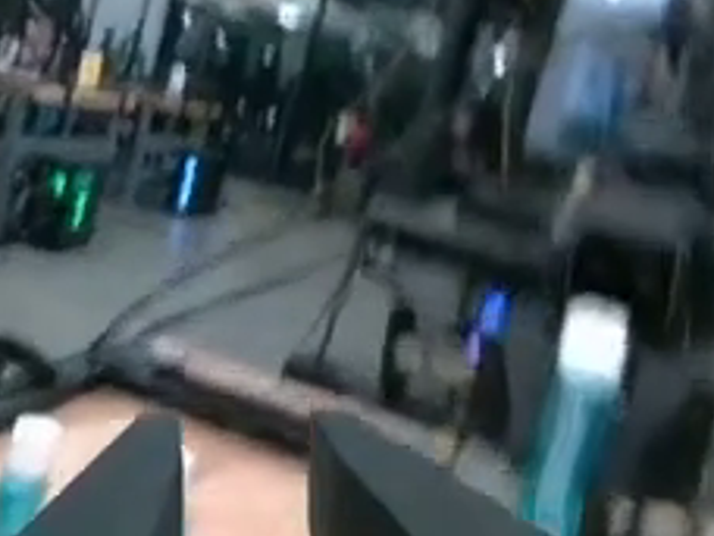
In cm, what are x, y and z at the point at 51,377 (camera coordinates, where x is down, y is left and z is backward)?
(8.2, 22.7, -72.6)

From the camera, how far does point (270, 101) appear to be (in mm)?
5485

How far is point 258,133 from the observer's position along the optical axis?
18.058 ft

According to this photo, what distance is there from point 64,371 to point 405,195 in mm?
784

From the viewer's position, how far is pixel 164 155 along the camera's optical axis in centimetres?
551.0

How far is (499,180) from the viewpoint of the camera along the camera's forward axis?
143.3cm

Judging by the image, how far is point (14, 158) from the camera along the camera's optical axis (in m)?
4.779

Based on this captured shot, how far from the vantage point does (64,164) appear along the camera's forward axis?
16.331 feet

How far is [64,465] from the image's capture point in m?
0.628

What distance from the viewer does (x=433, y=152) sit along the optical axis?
1.450m

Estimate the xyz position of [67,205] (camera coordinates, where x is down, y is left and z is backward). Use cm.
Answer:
(-32.1, 147.8, -500.5)

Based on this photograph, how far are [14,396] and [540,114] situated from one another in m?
0.868

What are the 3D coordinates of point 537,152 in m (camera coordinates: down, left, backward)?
(-0.150, -0.221, -1.386)

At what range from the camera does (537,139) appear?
4.499 ft
